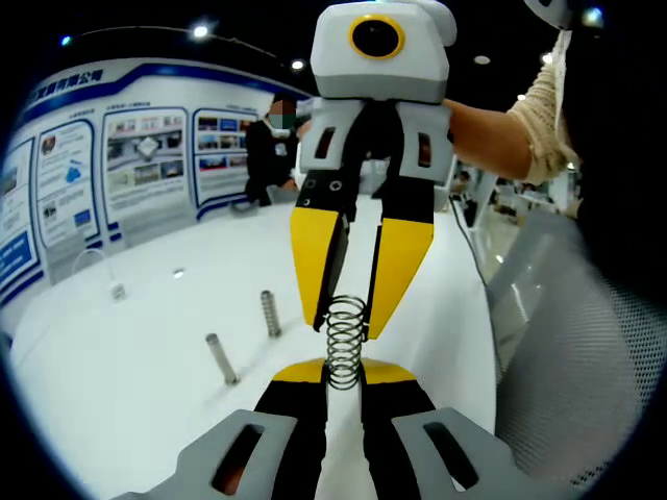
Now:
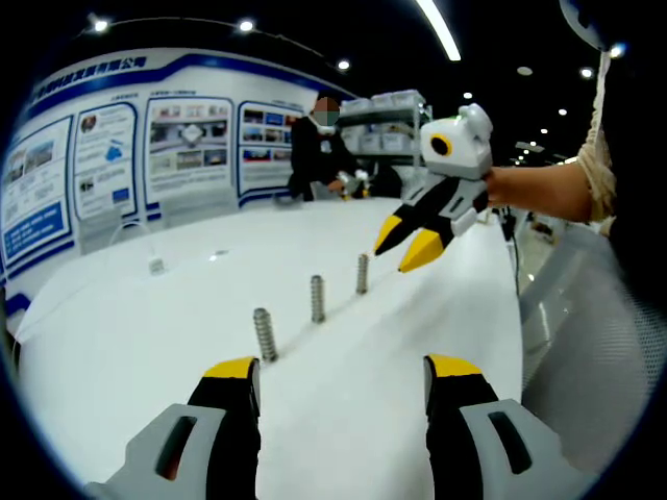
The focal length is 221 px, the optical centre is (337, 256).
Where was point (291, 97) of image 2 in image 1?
[244, 101]
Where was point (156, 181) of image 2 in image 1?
[115, 200]
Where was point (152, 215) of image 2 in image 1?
[114, 235]
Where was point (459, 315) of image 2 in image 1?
[421, 313]
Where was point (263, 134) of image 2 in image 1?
[218, 142]
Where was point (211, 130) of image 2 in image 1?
[166, 142]
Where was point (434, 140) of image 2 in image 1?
moved
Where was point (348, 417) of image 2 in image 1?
hidden
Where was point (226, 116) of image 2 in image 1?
[181, 125]
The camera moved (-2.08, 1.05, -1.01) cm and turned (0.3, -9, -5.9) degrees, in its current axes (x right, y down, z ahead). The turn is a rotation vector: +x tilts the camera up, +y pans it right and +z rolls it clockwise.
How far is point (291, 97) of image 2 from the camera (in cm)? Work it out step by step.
Same point in image 1: (244, 101)
Lens distortion: too large to triangulate
Depth by eye ≈ 218.6 cm
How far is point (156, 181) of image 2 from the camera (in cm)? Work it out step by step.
Same point in image 1: (115, 200)
Lens distortion: too large to triangulate
Depth by eye ≈ 141.7 cm
